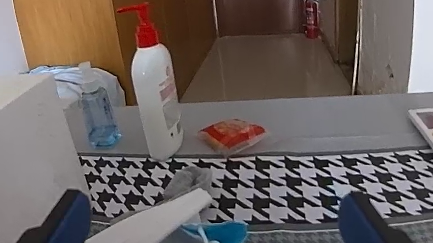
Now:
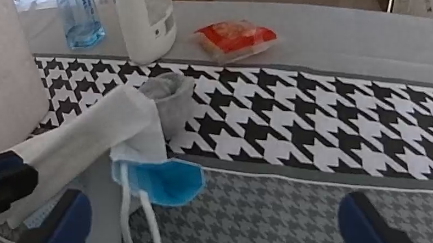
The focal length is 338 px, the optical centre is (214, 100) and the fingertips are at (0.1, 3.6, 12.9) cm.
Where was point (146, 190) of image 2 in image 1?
[216, 240]
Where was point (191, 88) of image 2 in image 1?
[210, 177]
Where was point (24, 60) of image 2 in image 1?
[74, 161]
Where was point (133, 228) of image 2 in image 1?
out of view
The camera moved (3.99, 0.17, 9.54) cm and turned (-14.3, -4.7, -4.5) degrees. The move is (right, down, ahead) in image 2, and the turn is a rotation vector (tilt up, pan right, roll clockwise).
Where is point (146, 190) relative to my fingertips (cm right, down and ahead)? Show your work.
Match in image 1: (216, 240)
Lens distortion: small
Corrected for the turn = (216, 240) rotated by (14.3, 4.7, 4.5) degrees = (236, 150)
Disparity in x = 236 - 146 = 90 px
Pixels from centre = 236 - 214 = 22 px
Depth = (focal length × move right - pixels from centre × move ahead) / disparity = (338 × 3.99 - 22 × 9.54) / 90 = (1348.62 - 209.88) / 90 = 1138.74 / 90 = 12.7 cm
Right of the camera = (x - centre x) × depth / focal length = (146 - 214) × 12.7 / 338 = -2.6 cm
Down from the camera = (y - centre y) × depth / focal length = (190 - 100) × 12.7 / 338 = 3.4 cm
From the fingertips = (right, down, depth) - fingertips = (-2.6, 3.4, 12.7) - (0.1, 3.6, 12.9) = (-2.7, -0.2, -0.2) cm
Would closing now pinch that exact spot? maybe
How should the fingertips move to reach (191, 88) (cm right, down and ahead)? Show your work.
Match in image 1: (210, 177)
Lens distortion: small
Corrected for the turn = (210, 177) rotated by (14.3, 4.7, 4.5) degrees = (235, 92)
Disparity in x = 235 - 191 = 44 px
Pixels from centre = 235 - 214 = 21 px
Depth = (focal length × move right - pixels from centre × move ahead) / disparity = (338 × 3.99 - 21 × 9.54) / 44 = (1348.62 - 200.34) / 44 = 1148.28 / 44 = 26.1 cm
Right of the camera = (x - centre x) × depth / focal length = (191 - 214) × 26.1 / 338 = -1.8 cm
Down from the camera = (y - centre y) × depth / focal length = (88 - 100) × 26.1 / 338 = -0.9 cm
From the fingertips = (right, down, depth) - fingertips = (-1.8, -0.9, 26.1) - (0.1, 3.6, 12.9) = (-1.9, -4.5, 13.2) cm
Would closing now pinch that exact spot? no
